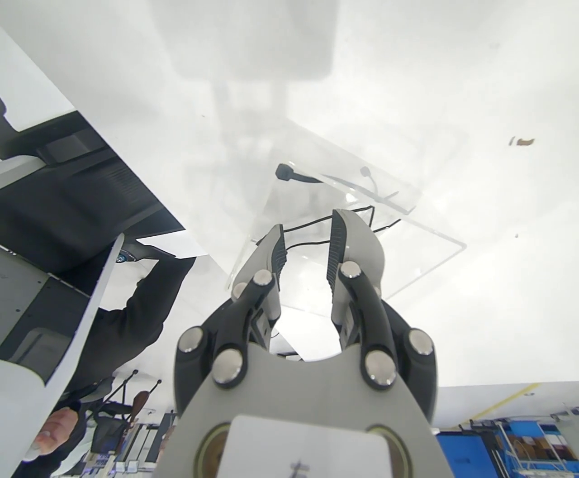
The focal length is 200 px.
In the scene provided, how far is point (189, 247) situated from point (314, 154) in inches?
25.64

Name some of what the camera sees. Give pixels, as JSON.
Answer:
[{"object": "thin black zip tie", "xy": [307, 224]}, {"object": "clear plastic plate", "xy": [420, 258]}]

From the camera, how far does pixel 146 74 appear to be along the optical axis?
0.089 metres

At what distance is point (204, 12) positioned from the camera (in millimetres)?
77

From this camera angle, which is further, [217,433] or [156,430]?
[156,430]

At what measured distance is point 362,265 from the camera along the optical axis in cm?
8.9

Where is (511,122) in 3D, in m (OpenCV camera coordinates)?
(0.101, -0.050, 0.099)

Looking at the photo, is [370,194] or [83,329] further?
[83,329]

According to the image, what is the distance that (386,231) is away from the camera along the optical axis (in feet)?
0.480

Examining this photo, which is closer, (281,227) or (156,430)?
(281,227)

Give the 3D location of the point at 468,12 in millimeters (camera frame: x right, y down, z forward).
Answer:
(61, -79, 76)

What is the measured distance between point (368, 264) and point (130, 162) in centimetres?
13.9

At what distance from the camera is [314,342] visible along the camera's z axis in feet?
0.896

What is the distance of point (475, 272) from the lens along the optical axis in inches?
6.84

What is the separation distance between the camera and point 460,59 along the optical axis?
0.084m

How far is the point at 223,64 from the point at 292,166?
0.054 metres

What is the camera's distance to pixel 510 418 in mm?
3541

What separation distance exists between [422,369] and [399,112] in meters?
0.105
